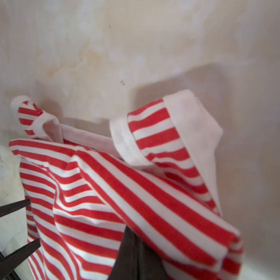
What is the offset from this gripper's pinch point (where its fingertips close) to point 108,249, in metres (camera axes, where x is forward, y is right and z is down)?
(0.014, -0.019, 0.023)

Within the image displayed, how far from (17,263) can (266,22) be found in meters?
0.24

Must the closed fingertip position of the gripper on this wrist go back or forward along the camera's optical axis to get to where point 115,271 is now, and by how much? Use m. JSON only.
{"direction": "back", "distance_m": 0.037}

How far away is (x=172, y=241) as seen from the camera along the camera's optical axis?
6.4cm

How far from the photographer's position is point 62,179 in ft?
0.39

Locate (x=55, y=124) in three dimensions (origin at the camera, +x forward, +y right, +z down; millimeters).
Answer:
(137, -75, -13)

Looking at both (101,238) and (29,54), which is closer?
(101,238)

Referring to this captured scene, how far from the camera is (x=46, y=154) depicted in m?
0.12

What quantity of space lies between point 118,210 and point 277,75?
0.291 feet

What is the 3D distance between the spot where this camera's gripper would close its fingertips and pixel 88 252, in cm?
4.9

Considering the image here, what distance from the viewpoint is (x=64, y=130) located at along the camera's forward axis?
0.14 meters

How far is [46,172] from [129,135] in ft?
0.30

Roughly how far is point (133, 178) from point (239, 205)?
0.180 feet

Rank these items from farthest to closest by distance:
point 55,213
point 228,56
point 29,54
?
point 29,54
point 55,213
point 228,56

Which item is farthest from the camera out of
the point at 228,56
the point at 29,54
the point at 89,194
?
the point at 29,54

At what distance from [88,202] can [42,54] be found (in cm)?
13.3

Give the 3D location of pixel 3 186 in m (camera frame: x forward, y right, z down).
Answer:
(0.277, -0.242, 0.076)

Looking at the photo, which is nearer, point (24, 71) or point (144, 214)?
point (144, 214)

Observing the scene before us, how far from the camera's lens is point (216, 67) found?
0.07 metres

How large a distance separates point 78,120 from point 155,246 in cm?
10.6

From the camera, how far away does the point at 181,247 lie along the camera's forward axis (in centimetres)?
6.2

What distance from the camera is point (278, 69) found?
0.06 m

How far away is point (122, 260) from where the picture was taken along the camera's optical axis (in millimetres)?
63

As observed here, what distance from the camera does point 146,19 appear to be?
85mm

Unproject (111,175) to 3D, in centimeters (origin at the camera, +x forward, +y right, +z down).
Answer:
(8.6, -1.6, 1.8)

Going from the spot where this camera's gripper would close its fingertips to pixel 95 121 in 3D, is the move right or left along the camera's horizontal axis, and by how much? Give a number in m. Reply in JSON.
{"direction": "left", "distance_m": 0.032}

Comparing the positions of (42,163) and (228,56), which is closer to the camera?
(228,56)
